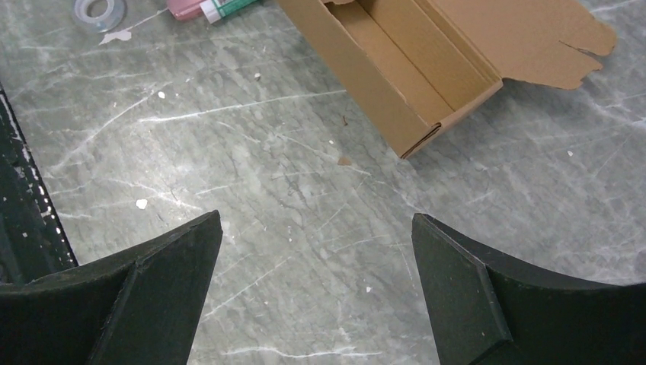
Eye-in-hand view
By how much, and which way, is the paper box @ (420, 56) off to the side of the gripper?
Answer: 9.1 cm right
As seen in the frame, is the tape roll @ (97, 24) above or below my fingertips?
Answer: above
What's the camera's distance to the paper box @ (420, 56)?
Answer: 31.0 cm
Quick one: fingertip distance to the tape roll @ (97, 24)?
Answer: 34.2 cm
